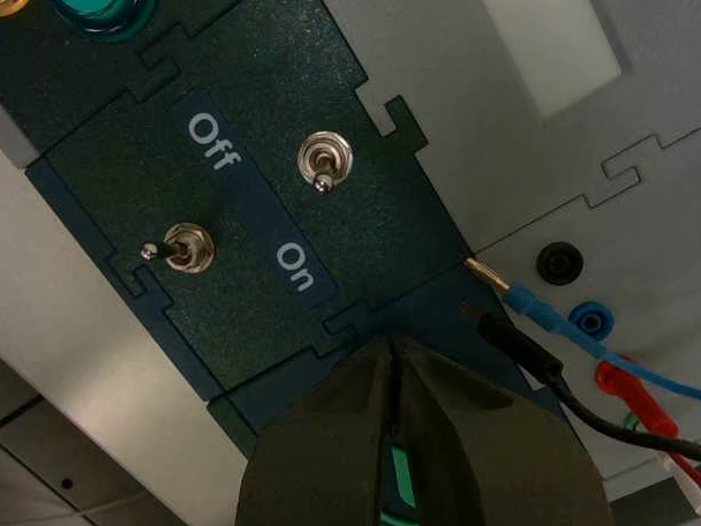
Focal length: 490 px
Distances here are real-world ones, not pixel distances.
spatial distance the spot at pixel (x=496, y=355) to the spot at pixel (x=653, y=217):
6.5 centimeters
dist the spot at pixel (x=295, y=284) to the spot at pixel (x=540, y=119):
9.1 centimeters
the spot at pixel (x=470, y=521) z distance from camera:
7.0 centimeters
